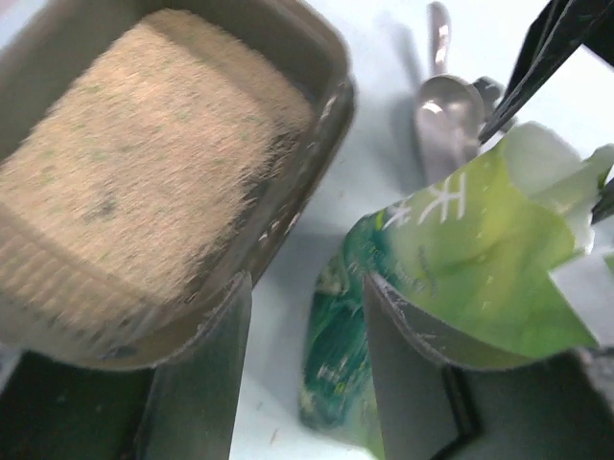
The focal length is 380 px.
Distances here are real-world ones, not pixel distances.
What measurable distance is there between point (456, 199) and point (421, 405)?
6.17 inches

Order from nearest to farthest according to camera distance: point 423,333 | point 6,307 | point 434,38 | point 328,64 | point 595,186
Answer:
point 423,333 < point 595,186 < point 6,307 < point 328,64 < point 434,38

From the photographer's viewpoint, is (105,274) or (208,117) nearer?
(105,274)

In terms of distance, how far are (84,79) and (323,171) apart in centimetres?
25.0

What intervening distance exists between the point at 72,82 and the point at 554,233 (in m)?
0.410

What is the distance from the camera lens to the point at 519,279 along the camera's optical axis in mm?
176

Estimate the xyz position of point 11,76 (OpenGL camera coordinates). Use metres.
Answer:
(-0.234, 0.122, -0.285)

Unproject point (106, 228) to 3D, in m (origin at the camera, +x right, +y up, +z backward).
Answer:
(-0.187, 0.004, -0.336)

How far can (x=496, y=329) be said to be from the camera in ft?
0.601

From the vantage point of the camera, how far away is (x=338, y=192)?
39.8cm

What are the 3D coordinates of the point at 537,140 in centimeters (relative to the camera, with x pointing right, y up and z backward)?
(11.2, 4.6, -18.2)

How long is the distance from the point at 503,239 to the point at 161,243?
0.924 feet

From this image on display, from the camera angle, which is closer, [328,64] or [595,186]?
[595,186]

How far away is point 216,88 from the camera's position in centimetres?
38.6

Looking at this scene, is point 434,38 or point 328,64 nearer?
point 328,64

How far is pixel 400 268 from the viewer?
0.781ft

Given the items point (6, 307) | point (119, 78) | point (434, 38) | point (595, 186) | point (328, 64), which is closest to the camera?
point (595, 186)

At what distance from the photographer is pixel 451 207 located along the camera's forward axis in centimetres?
20.9

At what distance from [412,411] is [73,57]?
1.316ft

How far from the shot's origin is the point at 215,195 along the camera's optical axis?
361 mm

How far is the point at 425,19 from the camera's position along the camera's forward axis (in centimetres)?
47.4

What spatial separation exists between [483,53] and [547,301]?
43.3cm

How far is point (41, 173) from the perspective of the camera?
1.087 feet
